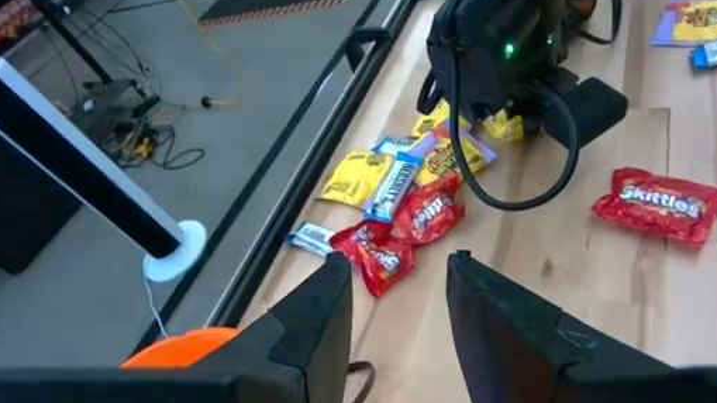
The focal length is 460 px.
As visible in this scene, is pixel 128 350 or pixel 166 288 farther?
pixel 166 288

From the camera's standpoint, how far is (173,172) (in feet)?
7.63

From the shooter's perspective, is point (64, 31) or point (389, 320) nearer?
point (389, 320)

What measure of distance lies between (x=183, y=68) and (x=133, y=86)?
355 millimetres

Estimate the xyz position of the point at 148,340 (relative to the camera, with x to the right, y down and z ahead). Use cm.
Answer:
(-76.2, 50.4, 165.9)

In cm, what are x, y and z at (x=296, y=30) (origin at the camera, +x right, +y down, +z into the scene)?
(-39.1, -108.1, 285.6)

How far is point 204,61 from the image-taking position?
307.2cm

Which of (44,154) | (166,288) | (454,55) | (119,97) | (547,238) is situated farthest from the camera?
(119,97)

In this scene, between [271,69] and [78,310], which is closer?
[78,310]

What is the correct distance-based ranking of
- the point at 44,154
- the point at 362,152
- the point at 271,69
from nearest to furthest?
the point at 362,152, the point at 44,154, the point at 271,69

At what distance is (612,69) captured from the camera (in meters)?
0.50

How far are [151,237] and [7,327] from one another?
2.958 ft

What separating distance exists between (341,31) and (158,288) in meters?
1.70

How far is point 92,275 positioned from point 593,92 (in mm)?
2211

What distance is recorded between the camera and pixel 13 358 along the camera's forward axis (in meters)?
1.88

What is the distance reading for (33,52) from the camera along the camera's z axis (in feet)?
13.46

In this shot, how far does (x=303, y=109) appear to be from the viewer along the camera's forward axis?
215.0cm

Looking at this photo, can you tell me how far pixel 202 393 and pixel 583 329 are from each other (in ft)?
0.19

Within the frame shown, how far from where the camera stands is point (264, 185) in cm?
197.5

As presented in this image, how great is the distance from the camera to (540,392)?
0.06 meters

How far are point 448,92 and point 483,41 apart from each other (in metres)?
0.06

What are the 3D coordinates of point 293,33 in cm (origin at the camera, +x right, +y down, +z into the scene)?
(-40.5, -105.5, 283.5)

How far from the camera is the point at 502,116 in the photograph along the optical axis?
494 mm
